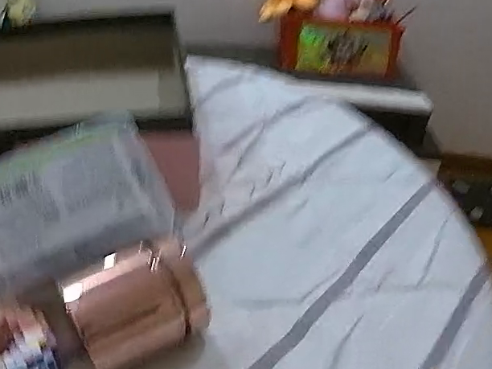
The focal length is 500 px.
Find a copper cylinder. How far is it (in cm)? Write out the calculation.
Pixel: (138, 302)
Edges: (76, 330), (197, 276)
Apparent size = sqrt((197 - 76)^2 + (330 - 276)^2) = 133 px
Physical size ≈ 5.1 cm
Distance from the camera = focal length * physical size / apparent size = 500 * 5.1 / 133 = 19.2 cm
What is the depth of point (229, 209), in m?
0.286
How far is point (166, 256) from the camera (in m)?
0.197
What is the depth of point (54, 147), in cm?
21.9
